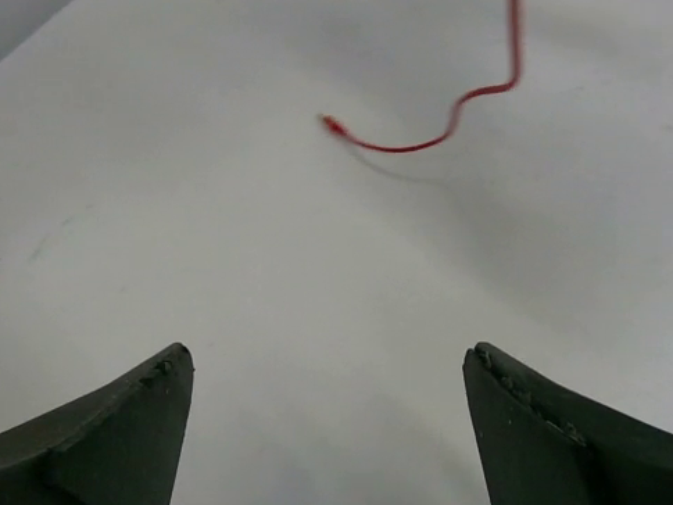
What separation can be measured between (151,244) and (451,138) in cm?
21.7

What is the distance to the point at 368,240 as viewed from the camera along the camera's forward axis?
1.093 ft

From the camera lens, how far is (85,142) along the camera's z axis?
18.06 inches

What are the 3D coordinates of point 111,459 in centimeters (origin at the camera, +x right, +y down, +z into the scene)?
(-3.9, 3.6, 9.2)

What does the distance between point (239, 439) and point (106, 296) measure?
5.83 inches

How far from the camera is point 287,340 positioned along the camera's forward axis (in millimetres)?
315

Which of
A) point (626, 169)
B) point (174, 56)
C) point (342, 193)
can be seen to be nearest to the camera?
point (626, 169)

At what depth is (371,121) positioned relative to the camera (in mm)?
381

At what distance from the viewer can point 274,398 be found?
29.9 centimetres

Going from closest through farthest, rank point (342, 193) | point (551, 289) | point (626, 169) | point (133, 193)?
point (551, 289)
point (626, 169)
point (342, 193)
point (133, 193)

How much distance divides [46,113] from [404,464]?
1.452 feet

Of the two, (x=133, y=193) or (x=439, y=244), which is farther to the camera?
(x=133, y=193)

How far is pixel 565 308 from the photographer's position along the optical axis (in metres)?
0.28

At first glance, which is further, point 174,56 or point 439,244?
point 174,56

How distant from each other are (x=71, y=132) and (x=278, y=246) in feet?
0.81

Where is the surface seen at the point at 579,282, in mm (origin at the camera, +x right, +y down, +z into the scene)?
(128, 16, 285)

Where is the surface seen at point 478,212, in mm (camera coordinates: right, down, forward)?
(84, -23, 322)

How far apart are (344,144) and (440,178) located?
2.92 inches

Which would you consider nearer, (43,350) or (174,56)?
(43,350)

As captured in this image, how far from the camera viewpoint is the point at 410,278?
313 mm

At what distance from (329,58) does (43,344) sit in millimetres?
293

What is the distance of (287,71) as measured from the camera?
0.43 metres

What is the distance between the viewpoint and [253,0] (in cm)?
49.1
